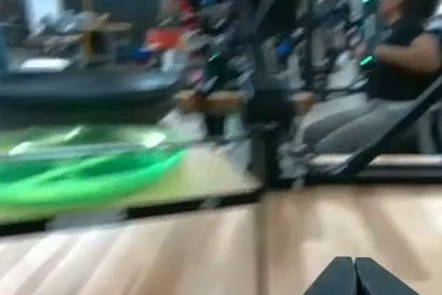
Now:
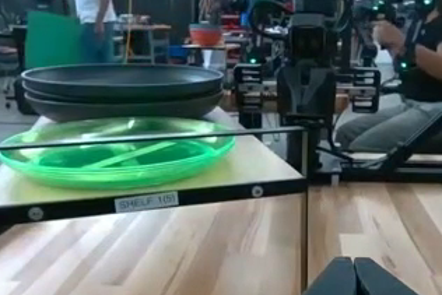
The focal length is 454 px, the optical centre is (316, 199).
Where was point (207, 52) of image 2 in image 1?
[169, 53]
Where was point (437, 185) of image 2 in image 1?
[401, 187]
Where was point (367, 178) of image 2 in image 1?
[331, 181]
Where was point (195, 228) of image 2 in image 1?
[150, 239]
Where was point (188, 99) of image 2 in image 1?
[139, 105]
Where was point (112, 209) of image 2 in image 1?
[54, 226]
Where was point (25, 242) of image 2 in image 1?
out of view
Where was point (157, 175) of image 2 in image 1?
[103, 188]
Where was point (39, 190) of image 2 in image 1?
out of view
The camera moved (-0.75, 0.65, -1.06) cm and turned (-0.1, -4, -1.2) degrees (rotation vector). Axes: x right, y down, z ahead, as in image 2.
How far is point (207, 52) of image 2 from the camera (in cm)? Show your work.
Same point in image 1: (169, 53)
Lens distortion: small
Corrected for the turn = (169, 53) rotated by (0.1, 4, 1.2) degrees = (206, 52)
Parallax in x = 206 − 207 = -1 px, too small to triangulate
Depth ≈ 211.9 cm
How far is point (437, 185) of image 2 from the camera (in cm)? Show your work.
Same point in image 1: (401, 187)
Lens distortion: small
Corrected for the turn = (401, 187) rotated by (0.1, 4, 1.2) degrees = (435, 188)
Parallax in y = 188 − 185 = 3 px, too small to triangulate
Depth ≈ 75.9 cm
